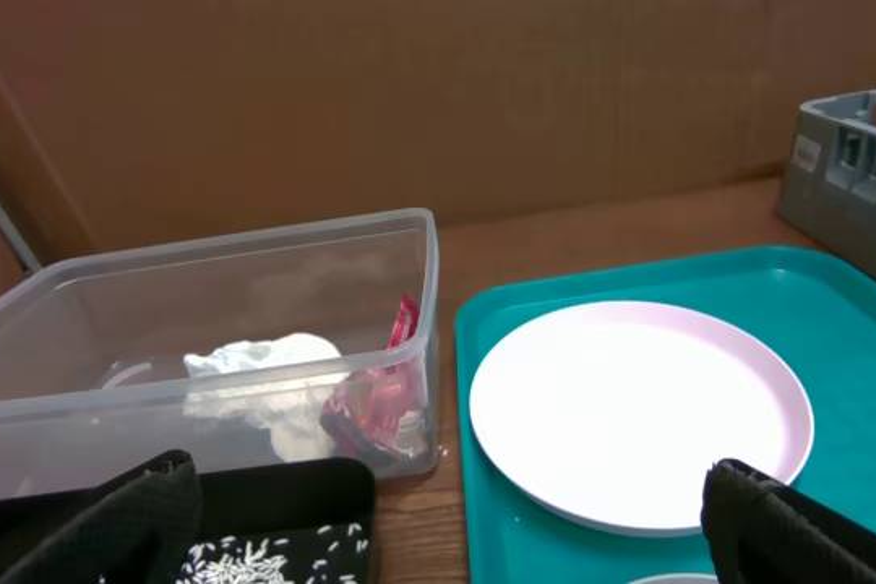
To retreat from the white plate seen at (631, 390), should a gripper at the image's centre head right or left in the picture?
left
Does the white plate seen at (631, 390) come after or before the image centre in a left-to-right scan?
after
